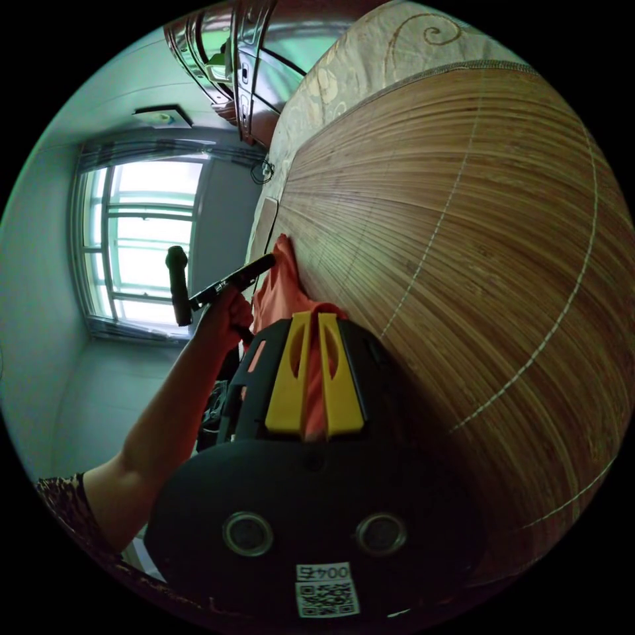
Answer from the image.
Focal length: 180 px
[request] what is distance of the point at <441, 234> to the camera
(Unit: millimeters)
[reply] ~70mm
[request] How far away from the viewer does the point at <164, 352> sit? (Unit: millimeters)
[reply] ~2194mm
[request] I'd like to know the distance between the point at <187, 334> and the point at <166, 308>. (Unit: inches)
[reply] ~19.8in
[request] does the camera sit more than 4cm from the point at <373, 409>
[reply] yes
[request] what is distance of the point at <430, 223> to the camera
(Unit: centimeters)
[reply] ~7.5cm
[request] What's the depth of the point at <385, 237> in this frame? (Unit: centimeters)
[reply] ~10.5cm
